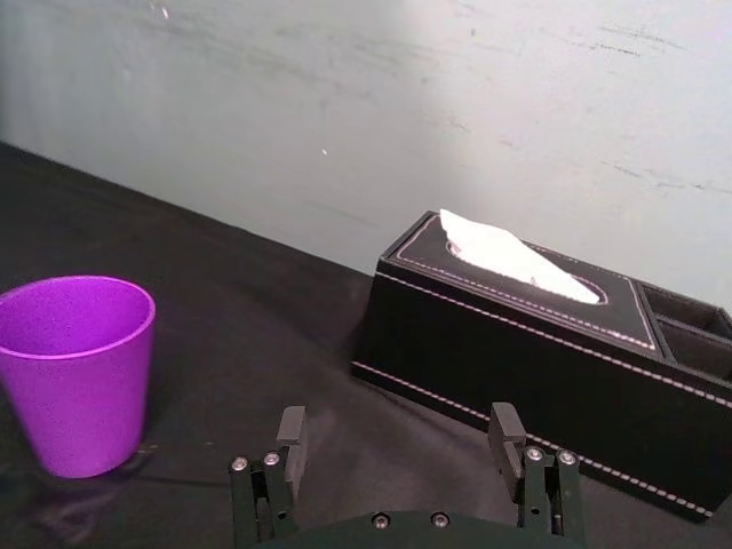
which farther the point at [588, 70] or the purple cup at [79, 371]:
The point at [588, 70].
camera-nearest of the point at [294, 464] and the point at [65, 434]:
The point at [294, 464].
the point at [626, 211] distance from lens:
0.593 metres.
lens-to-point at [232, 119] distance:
0.752 metres.
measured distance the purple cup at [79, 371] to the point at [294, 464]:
0.096 metres.
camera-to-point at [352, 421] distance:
0.286 metres.
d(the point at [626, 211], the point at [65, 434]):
0.638 metres.
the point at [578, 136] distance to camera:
0.580 metres.
